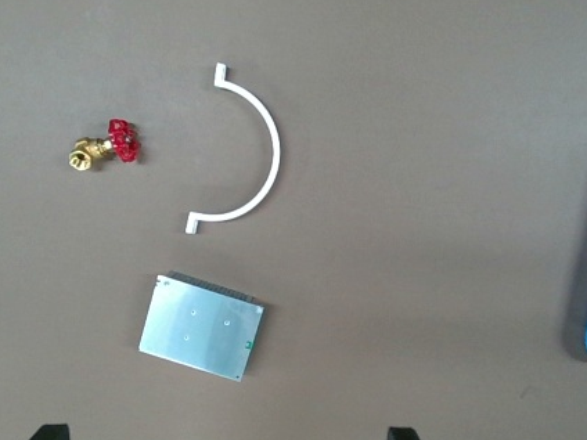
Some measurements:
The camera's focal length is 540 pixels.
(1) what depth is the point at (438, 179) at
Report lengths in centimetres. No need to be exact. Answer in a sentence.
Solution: The distance between the lens and the point at (438, 179) is 65 cm.
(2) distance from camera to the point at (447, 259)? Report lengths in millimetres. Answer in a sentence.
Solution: The estimated depth of the point at (447, 259) from the camera is 656 mm.
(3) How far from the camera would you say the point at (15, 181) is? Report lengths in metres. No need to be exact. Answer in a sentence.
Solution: The estimated depth of the point at (15, 181) from the camera is 0.65 m.
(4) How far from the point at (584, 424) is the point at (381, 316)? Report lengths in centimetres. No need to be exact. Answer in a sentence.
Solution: The distance of the point at (381, 316) from the point at (584, 424) is about 29 cm.
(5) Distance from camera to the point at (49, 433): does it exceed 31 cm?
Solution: no
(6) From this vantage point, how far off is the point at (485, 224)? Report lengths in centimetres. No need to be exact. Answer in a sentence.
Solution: Measured from the camera, the point at (485, 224) is 65 cm away.
